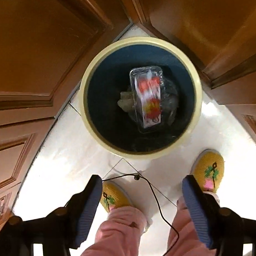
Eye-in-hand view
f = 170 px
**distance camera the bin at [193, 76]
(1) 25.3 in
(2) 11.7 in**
(2)

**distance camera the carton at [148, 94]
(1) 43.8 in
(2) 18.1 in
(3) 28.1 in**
(2)

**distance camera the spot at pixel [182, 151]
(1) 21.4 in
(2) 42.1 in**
(1)

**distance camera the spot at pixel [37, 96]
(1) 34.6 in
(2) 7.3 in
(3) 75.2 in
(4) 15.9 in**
(4)

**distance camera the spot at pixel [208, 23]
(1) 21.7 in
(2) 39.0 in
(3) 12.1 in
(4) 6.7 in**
(4)

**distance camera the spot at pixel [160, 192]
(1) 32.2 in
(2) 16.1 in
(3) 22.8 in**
(3)

